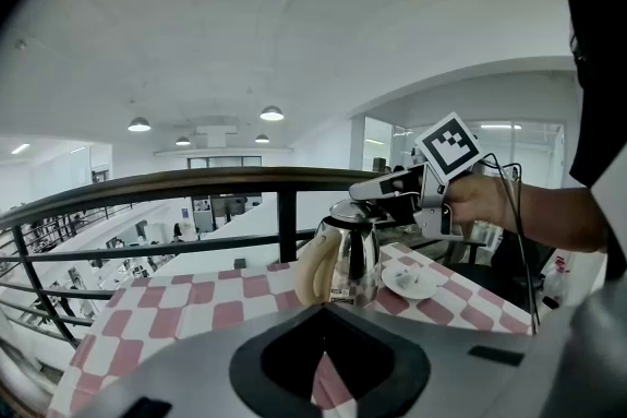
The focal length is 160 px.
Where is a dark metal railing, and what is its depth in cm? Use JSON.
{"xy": [341, 179], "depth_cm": 57.3}
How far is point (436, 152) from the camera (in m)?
0.163
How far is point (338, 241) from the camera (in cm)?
25.5
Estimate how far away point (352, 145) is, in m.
3.253
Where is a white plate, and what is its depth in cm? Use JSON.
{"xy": [414, 284], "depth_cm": 39.5}
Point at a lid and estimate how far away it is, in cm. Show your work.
Location: (349, 210)
Edges: (330, 208), (384, 216)
Apparent size = sqrt((384 - 330)^2 + (216 - 208)^2) = 55 px
Physical size ≈ 9.6 cm
Depth = focal length * physical size / apparent size = 160 * 9.6 / 55 = 27.9 cm
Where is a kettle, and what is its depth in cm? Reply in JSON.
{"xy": [336, 269], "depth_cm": 26.7}
